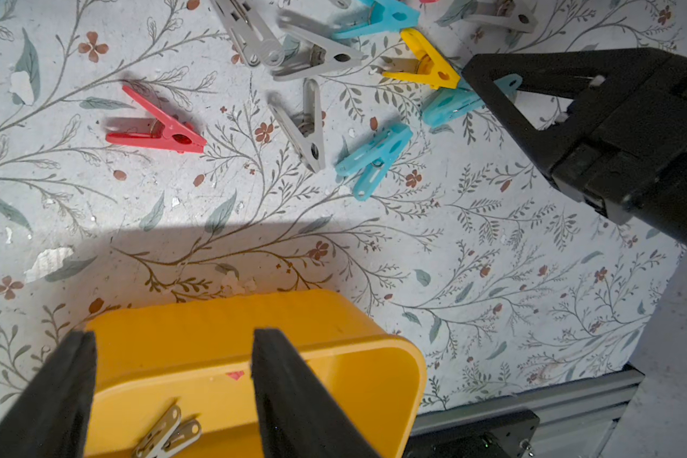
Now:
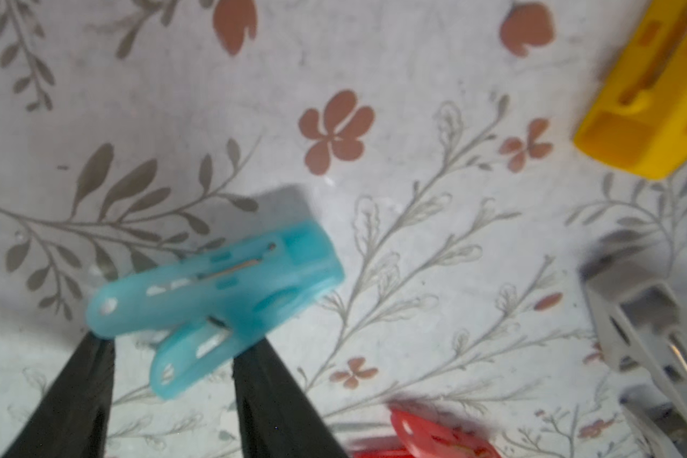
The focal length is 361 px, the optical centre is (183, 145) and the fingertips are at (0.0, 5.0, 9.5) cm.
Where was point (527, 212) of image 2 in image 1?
out of view
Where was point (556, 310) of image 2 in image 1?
[200, 11]
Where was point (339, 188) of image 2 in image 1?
out of view
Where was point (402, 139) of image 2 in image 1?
out of view
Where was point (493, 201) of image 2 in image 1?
out of view
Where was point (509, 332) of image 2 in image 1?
[178, 24]
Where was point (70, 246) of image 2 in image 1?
out of view
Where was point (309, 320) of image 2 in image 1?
out of view
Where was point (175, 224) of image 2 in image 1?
out of view
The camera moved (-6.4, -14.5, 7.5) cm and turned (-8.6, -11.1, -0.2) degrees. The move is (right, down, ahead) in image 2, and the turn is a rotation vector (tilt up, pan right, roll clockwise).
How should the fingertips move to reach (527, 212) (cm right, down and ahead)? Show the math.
In image 1: out of view, so can't triangulate
Depth ≈ 9.0 cm
Right of the camera = (x − centre x) × depth / focal length = (527 − 183) × 9.0 / 361 = 8.6 cm
Down from the camera = (y − centre y) × depth / focal length = (212 − 145) × 9.0 / 361 = 1.7 cm
From the fingertips = (right, down, depth) − fingertips = (8.6, 1.7, 9.0) − (0.0, 5.0, 9.5) = (8.6, -3.3, -0.5) cm
Would the fingertips close on that exact spot? no
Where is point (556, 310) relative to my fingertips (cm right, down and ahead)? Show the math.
In image 1: (200, 11)
Lens distortion: small
Without the rotation = (200, 11) rotated by (8.6, 11.1, 0.2) degrees = (276, -60)
Parallax in y = -60 − 310 = -370 px
Pixels from centre = -60 − 145 = -205 px
Depth = (focal length × move down − pixels from centre × move ahead) / parallax = (361 × (-14.5) − (-205) × 7.5) / (-370) = (-5234.5 − (-1537.5)) / (-370) = -3697 / (-370) = 10.0 cm
Right of the camera ≈ 10.4 cm
Down from the camera ≈ 4.3 cm
From the fingertips = (right, down, depth) − fingertips = (10.4, 4.3, 10.0) − (0.0, 5.0, 9.5) = (10.4, -0.7, 0.5) cm
Would the fingertips close on that exact spot? no
